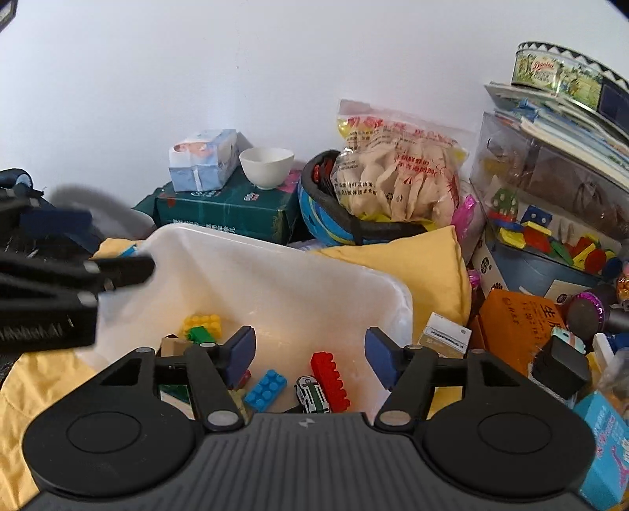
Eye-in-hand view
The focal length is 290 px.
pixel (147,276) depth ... 14.2 centimeters
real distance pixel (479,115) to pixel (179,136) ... 67.8 centimeters
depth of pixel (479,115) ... 46.8 centimeters
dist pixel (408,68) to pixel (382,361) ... 56.1 centimeters
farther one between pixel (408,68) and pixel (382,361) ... Pixel (408,68)
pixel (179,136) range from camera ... 61.5 centimeters
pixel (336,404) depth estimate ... 29.0 centimeters
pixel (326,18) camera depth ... 41.3 centimeters
